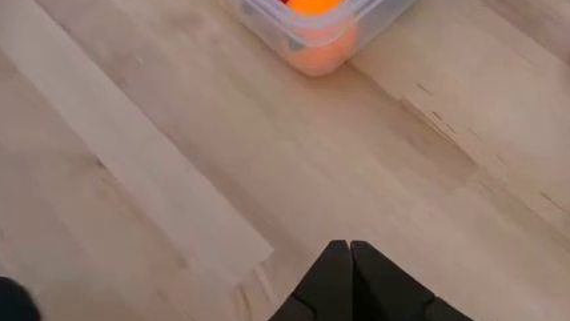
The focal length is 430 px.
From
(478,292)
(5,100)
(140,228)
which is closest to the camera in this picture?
(478,292)

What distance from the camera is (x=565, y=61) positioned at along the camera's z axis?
313mm

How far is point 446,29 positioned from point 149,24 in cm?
23.9

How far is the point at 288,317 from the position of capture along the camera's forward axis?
65 mm

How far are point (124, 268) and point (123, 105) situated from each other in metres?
0.124

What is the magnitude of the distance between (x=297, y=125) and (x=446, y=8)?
155 mm

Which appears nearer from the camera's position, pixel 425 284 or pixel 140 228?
pixel 425 284

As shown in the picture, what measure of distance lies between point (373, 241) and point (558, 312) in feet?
0.399

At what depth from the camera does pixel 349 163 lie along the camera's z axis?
0.302m

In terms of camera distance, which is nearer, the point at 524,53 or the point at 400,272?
the point at 400,272

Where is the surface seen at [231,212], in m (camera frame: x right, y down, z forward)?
(-0.037, 0.036, 0.298)

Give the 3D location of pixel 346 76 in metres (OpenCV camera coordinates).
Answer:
(0.047, -0.063, 0.328)

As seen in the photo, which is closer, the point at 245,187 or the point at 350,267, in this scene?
the point at 350,267

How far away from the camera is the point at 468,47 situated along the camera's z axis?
0.326 meters

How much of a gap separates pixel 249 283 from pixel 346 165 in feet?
0.339

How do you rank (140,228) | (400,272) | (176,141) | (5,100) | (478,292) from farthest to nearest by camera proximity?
1. (5,100)
2. (176,141)
3. (140,228)
4. (478,292)
5. (400,272)

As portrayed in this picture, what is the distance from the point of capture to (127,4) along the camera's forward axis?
14.81 inches

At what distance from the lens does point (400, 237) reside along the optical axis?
27.8 cm

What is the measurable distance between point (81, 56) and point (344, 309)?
35.6 cm

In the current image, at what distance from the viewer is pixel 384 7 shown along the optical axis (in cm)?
28.8

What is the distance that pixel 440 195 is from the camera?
0.937 feet

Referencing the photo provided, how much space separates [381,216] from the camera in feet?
0.934

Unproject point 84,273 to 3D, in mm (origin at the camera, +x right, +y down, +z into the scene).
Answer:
(-134, 76, 293)
